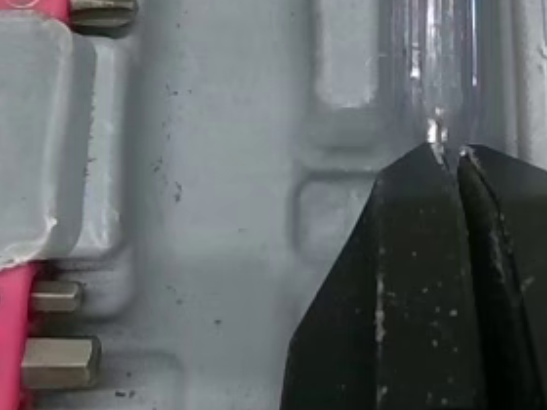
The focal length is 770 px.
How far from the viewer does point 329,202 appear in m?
0.112

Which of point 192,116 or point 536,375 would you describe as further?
point 192,116

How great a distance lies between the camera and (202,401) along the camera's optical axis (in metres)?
0.110

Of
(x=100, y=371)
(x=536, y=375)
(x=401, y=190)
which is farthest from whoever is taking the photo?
(x=100, y=371)

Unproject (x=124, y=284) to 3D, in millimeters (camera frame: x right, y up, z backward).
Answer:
(-19, -10, -107)

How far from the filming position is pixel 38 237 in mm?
98

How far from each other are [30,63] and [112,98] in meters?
0.011

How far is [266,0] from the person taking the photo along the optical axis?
4.51 inches

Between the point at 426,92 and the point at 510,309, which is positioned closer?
the point at 510,309

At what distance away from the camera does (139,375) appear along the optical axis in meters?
0.109

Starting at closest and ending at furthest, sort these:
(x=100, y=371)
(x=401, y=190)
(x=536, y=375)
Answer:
(x=536, y=375) < (x=401, y=190) < (x=100, y=371)

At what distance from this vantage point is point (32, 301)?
0.332ft

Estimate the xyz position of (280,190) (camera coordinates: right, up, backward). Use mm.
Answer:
(1, 2, -112)

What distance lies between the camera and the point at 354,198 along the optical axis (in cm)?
11.2

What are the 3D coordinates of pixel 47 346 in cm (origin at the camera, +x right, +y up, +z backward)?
(-2.7, -1.7, -10.0)

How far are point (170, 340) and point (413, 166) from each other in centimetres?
4.3

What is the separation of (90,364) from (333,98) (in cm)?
4.5

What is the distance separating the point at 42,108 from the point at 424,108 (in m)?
0.050

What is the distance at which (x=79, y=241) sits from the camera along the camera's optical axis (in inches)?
3.97

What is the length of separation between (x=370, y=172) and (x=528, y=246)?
43 millimetres

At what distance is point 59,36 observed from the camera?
100 mm

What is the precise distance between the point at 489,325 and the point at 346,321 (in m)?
0.014

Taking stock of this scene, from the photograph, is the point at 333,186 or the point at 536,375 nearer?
the point at 536,375
